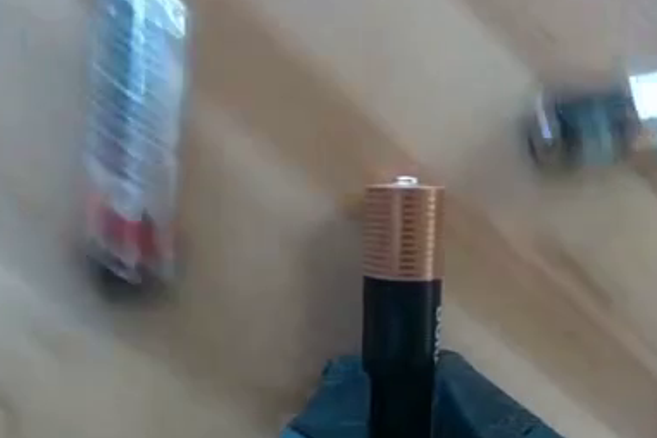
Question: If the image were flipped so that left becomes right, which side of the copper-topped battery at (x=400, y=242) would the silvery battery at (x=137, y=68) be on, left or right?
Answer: right

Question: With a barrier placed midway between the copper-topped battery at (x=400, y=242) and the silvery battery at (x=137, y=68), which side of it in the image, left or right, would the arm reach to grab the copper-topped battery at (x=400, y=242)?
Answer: right

